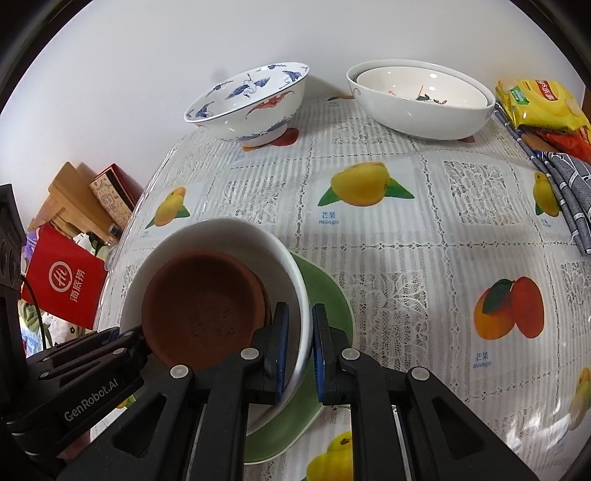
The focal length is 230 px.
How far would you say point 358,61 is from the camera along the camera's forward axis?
0.866 ft

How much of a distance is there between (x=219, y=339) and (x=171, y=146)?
1.654 ft

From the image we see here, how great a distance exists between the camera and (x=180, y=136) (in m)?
0.411

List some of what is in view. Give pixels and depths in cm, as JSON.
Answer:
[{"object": "white bowl", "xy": [228, 237], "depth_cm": 13.3}, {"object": "green plate", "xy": [328, 296], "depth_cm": 15.0}, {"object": "brown dish", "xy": [201, 307], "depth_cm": 12.8}, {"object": "crane-patterned bowl", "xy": [254, 107], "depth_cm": 20.4}, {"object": "worktop", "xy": [406, 259], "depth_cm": 16.3}]

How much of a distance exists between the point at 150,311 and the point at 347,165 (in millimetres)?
222

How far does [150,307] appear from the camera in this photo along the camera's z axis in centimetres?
11.0

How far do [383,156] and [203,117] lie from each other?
26.1 centimetres

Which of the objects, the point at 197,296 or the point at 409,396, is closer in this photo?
the point at 409,396

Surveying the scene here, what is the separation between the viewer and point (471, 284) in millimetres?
139

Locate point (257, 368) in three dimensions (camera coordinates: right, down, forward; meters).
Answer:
(-0.015, 0.042, 0.074)

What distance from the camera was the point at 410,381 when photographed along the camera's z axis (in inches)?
2.39

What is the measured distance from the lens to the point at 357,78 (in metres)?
0.231

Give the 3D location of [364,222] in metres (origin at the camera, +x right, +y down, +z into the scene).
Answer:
(0.054, -0.026, 0.188)

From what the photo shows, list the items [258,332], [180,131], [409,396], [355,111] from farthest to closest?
1. [180,131]
2. [355,111]
3. [258,332]
4. [409,396]

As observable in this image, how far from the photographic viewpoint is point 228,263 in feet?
0.406

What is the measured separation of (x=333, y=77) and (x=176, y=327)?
404mm

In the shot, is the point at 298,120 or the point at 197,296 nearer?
the point at 197,296

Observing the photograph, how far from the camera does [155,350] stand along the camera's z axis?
10.0 centimetres
